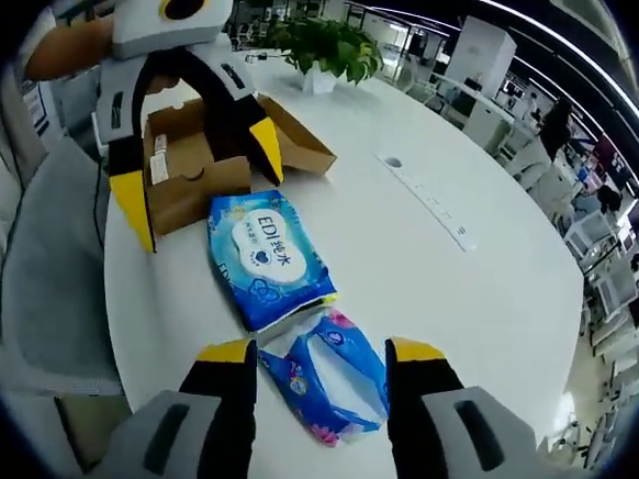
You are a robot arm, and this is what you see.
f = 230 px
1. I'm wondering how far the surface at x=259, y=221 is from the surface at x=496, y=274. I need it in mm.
Approximately 430mm
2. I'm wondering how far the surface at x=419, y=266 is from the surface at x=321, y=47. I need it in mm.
Approximately 668mm
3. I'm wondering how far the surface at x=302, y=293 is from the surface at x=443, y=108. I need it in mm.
Approximately 4106mm
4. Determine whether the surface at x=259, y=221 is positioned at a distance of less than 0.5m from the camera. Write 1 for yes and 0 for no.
1
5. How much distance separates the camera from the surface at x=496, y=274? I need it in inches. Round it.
Approximately 14in
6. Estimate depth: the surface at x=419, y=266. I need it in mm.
Approximately 330mm
